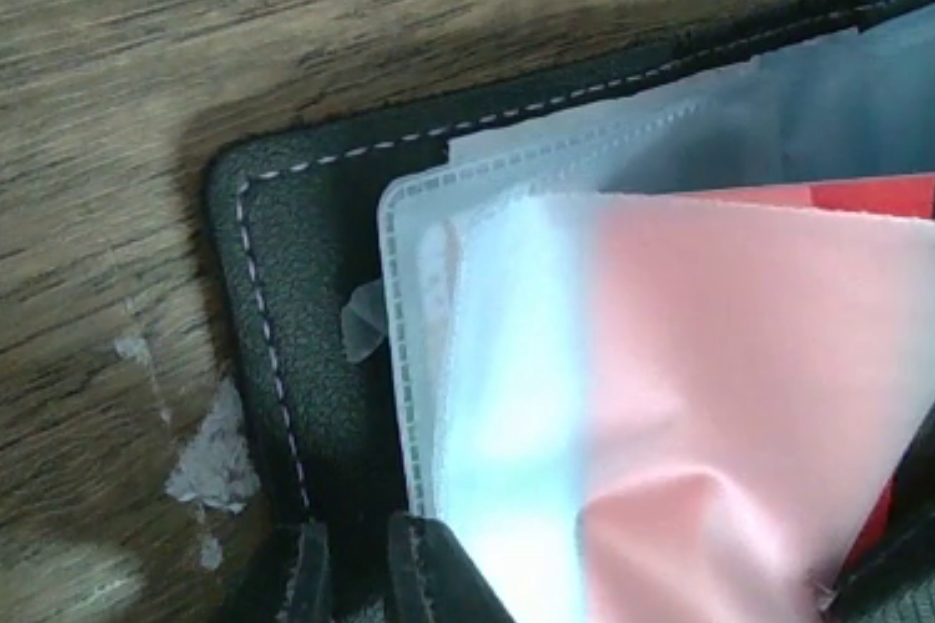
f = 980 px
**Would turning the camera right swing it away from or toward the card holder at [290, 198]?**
away from

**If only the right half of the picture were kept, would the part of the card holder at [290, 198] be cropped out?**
yes

